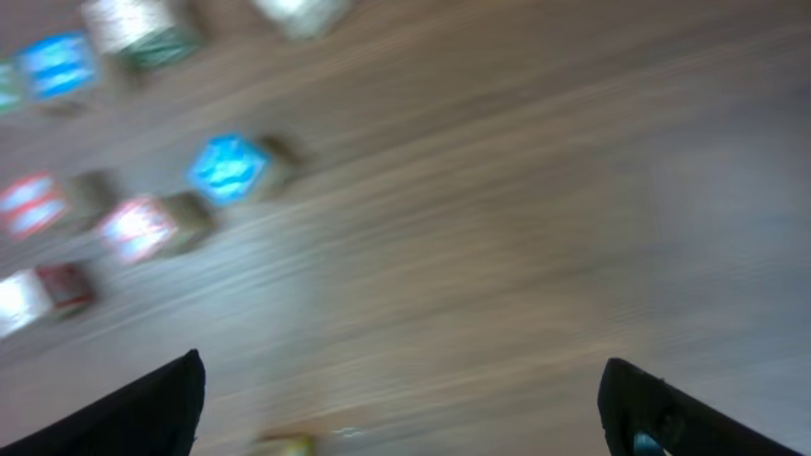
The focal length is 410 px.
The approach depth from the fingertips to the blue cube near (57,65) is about 7 in.
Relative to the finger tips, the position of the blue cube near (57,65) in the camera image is higher.
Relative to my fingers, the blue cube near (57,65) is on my left.
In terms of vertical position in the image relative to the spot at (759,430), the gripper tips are further up.
